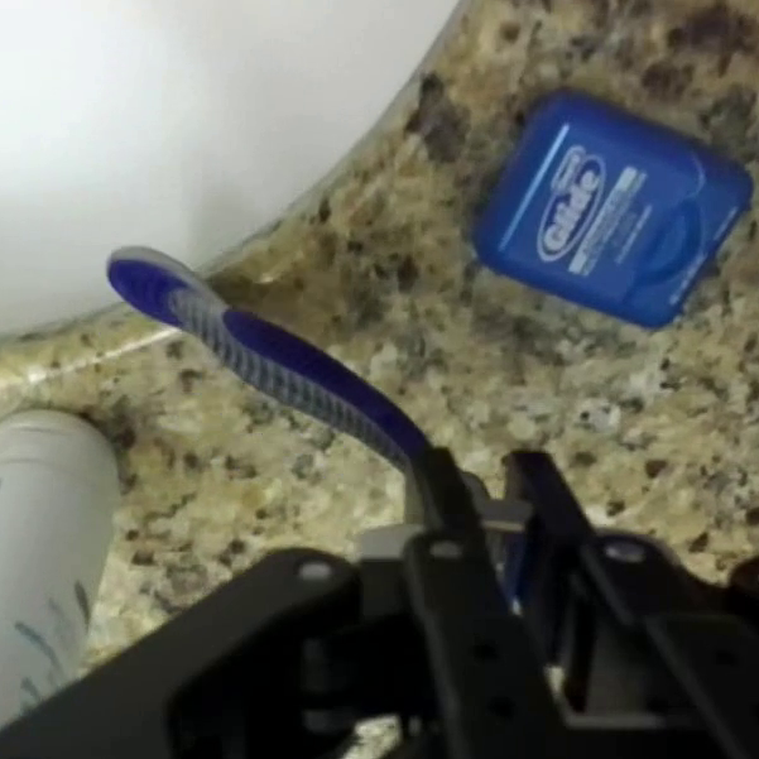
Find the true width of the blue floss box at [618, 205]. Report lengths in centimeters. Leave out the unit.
4.9
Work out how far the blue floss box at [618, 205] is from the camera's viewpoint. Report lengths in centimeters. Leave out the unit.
19.7
